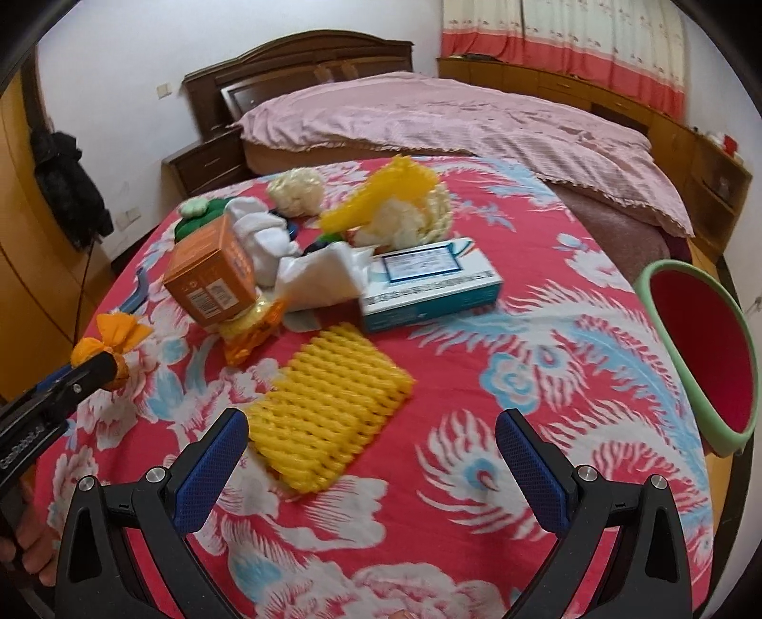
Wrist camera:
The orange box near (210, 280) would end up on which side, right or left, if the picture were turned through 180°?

Right

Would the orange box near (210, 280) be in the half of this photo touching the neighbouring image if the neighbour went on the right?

No

